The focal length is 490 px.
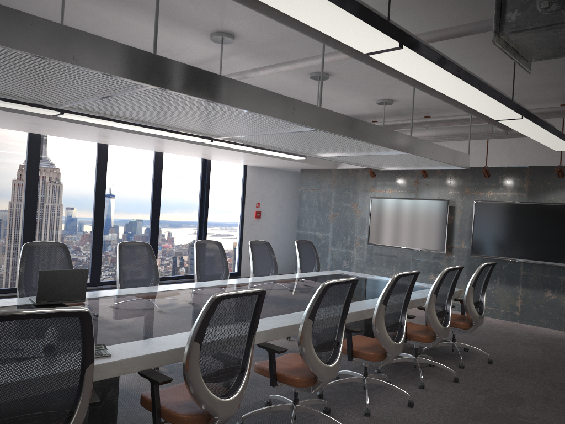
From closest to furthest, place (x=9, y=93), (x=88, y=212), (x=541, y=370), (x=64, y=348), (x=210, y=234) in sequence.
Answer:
(x=64, y=348) < (x=9, y=93) < (x=541, y=370) < (x=88, y=212) < (x=210, y=234)

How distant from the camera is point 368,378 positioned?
4.29 meters

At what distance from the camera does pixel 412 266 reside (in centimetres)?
920

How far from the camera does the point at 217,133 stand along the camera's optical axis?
483 centimetres

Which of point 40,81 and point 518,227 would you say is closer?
point 40,81

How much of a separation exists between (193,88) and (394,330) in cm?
253

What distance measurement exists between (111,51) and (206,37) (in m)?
2.57

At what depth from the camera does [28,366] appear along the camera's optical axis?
2037 millimetres

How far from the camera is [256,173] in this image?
1132 centimetres

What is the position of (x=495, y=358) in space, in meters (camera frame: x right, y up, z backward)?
(2.52, -1.73, -5.79)

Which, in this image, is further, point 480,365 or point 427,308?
point 480,365

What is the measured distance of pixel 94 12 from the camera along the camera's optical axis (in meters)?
4.63

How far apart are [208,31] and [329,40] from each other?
6.34 ft

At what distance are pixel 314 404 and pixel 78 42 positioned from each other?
3.20 meters

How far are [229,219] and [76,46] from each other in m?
8.28

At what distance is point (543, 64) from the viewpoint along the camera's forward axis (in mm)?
5327

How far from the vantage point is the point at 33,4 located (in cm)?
450

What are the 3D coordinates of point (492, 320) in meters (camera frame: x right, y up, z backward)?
(3.43, -1.77, -8.00)

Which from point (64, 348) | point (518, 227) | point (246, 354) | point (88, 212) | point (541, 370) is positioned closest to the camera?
point (64, 348)

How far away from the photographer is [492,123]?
5.97 meters

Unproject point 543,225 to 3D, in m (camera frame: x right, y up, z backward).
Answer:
(4.06, -0.21, -7.62)

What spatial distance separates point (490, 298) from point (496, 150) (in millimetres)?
2483

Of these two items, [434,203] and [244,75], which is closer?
[244,75]
